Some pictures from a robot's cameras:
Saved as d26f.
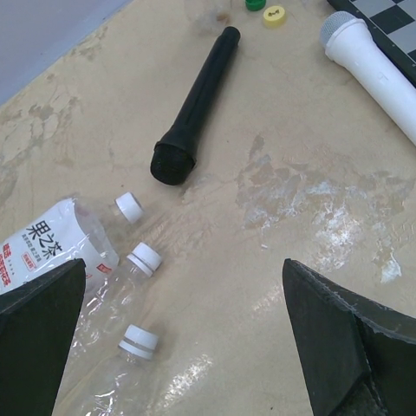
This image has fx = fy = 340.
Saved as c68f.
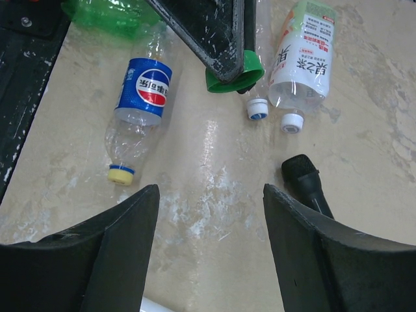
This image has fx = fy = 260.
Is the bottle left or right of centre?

right

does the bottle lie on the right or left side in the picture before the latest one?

left

